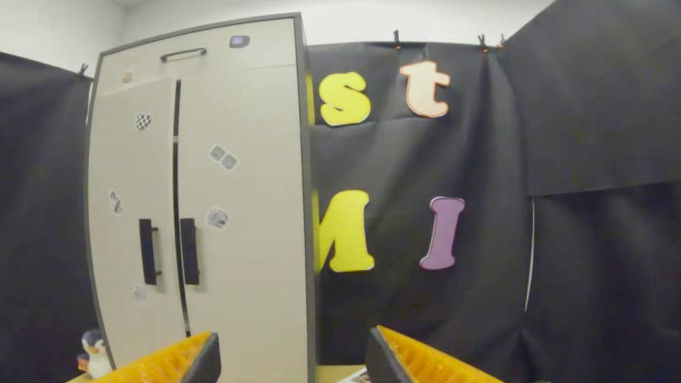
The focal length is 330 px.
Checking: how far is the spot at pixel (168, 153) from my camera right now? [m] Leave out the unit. 0.60
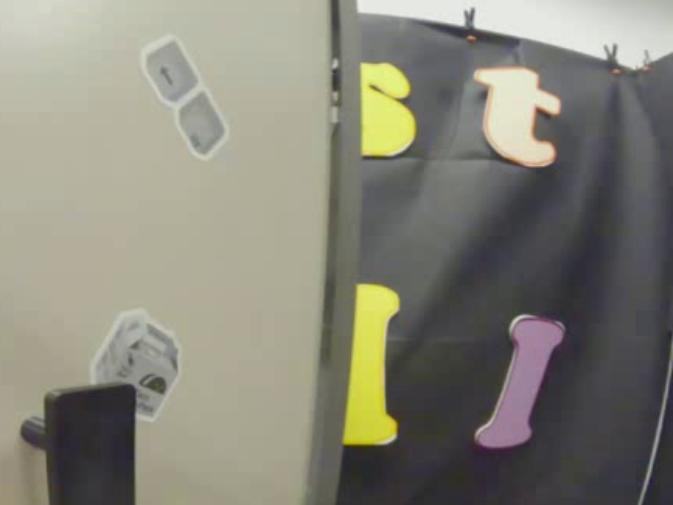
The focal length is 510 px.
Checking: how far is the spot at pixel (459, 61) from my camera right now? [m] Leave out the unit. 1.04
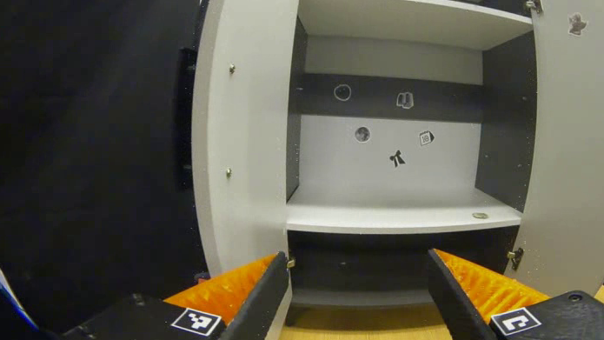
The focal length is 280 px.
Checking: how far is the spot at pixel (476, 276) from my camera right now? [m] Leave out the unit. 0.11
